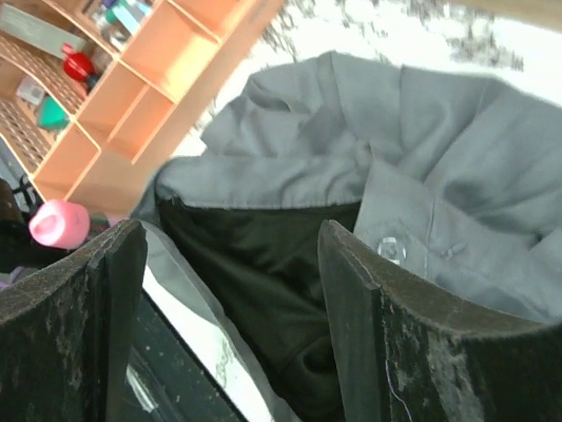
How much reach is still needed along the approach axis to get level with the grey skirt at column 471, row 148? (in m) A rough figure will do. Return JSON.

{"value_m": 0.14}

what sideways move puts the gripper in line with the grey skirt at column 471, row 148? (in m) A rough figure will do. Return JSON. Use signs: + is right.

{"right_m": 0.17}

